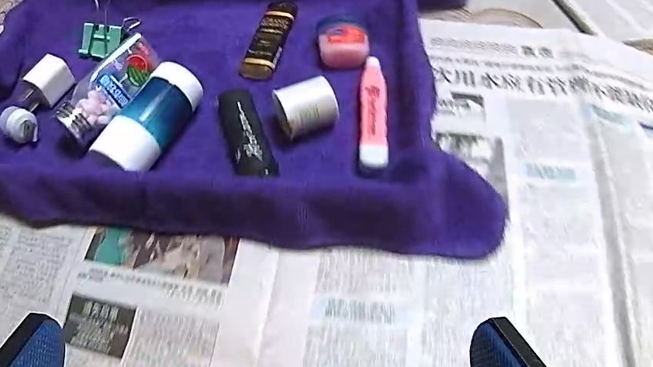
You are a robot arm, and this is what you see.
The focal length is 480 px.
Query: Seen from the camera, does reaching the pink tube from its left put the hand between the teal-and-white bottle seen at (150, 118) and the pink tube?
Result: yes
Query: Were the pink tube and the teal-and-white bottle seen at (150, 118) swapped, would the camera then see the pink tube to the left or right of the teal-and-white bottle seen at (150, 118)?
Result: left
